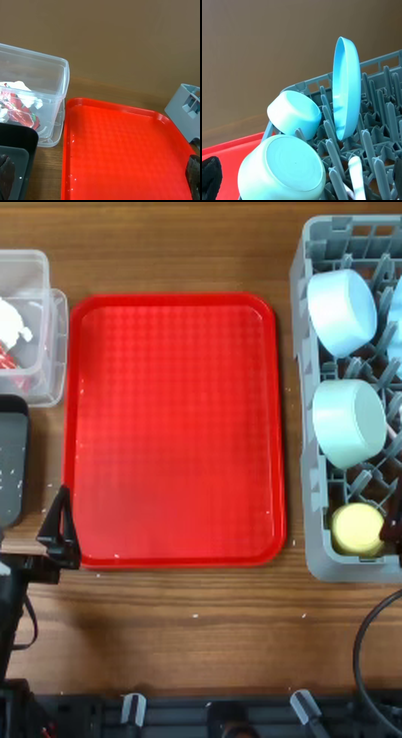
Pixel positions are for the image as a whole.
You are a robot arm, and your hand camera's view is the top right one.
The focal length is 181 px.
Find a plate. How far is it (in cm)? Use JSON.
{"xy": [347, 89], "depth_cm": 25.6}
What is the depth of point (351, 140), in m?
0.354
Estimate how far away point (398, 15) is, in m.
0.519
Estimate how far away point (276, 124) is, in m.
0.344
